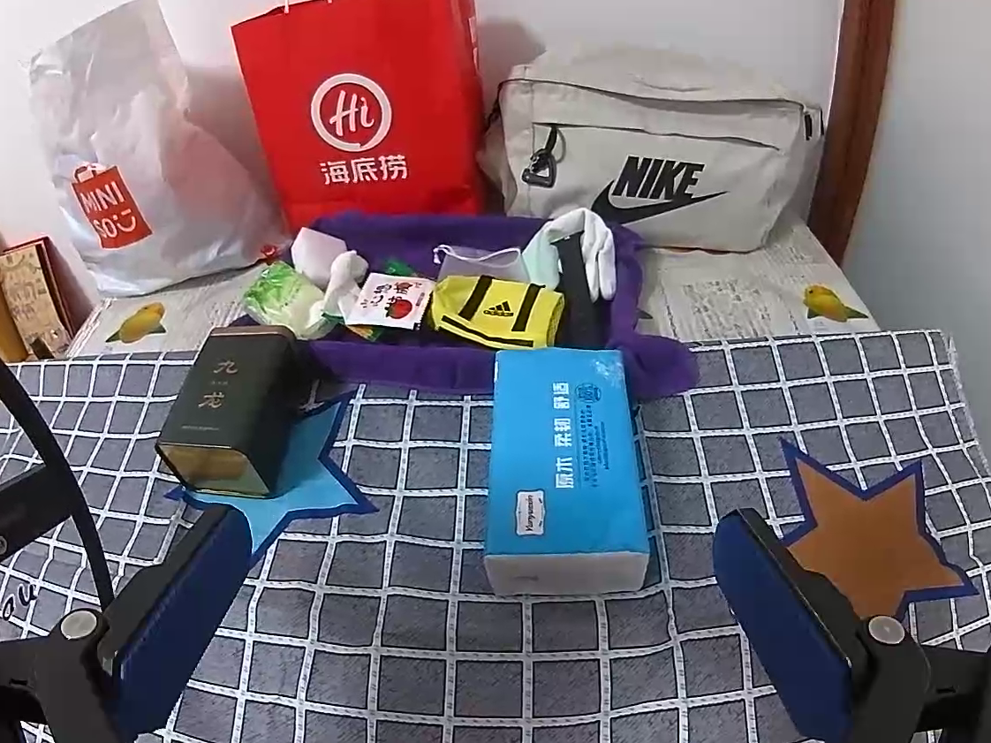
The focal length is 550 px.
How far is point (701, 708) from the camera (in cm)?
23.0
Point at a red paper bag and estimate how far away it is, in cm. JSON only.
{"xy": [361, 85], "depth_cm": 47.6}
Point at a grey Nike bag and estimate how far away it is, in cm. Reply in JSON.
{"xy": [684, 149], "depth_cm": 49.6}
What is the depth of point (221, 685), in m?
0.261
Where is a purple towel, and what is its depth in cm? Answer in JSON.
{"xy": [425, 360], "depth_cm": 41.2}
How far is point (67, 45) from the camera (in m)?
0.332
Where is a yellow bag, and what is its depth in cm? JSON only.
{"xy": [479, 308], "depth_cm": 45.9}
